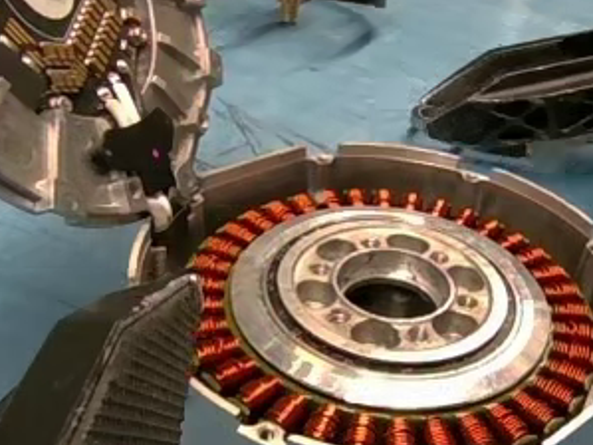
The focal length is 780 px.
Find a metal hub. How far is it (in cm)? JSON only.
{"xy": [411, 336], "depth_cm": 13.7}
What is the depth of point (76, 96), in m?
0.141
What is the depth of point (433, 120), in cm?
24.1
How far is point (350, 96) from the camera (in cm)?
28.4
